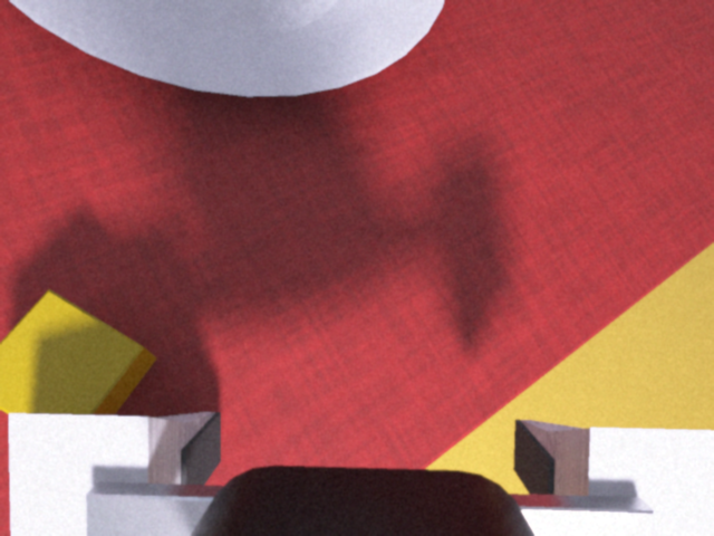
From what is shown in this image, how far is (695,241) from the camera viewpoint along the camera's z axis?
24.5 cm

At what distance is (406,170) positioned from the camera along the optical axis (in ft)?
0.680

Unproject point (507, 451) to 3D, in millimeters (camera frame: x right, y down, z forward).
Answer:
(286, 350, 877)

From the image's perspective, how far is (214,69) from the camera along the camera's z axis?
175 millimetres

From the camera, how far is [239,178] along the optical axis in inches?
7.25

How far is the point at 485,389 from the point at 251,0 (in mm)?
197

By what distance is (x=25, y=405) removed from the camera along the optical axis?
118 millimetres

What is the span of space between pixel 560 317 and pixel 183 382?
0.525 feet

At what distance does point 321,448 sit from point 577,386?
37.20 inches

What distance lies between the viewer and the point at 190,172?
0.179 m

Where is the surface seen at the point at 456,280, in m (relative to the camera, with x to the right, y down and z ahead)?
(0.043, 0.006, 0.198)

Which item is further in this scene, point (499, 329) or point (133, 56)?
point (499, 329)

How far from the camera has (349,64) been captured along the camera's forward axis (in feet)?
0.625

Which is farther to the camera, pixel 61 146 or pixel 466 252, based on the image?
pixel 466 252

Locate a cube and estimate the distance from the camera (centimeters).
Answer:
(67, 363), 12.3 centimeters

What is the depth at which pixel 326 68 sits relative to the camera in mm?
188

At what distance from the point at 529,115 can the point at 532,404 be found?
811 millimetres

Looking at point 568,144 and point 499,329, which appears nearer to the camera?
point 499,329
